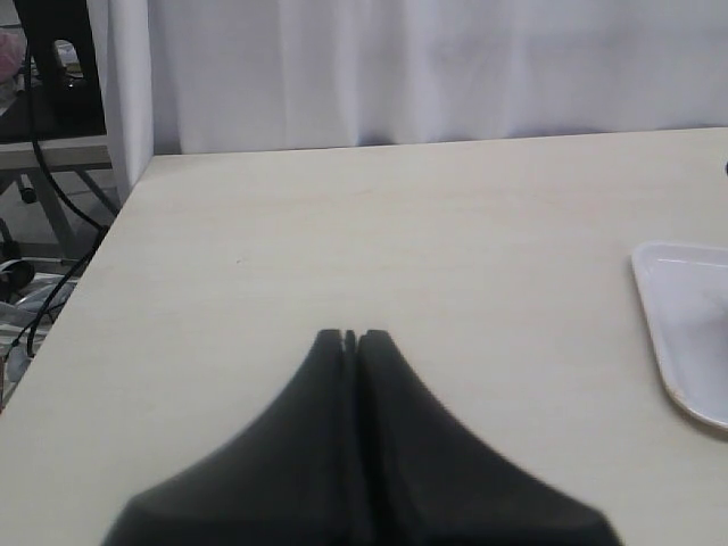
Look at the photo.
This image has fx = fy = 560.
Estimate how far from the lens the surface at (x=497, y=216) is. Approx. 0.530m.
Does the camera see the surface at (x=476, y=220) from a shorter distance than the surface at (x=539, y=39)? Yes.
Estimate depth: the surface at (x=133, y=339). Approx. 0.413m.
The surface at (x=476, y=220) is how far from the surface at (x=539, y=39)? Approx. 0.244m.
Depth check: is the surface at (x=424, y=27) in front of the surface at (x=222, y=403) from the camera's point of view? No.
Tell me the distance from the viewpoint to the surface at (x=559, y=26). Approx. 0.618m.
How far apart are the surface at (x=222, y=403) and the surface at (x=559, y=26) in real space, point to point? Approx. 0.526m.
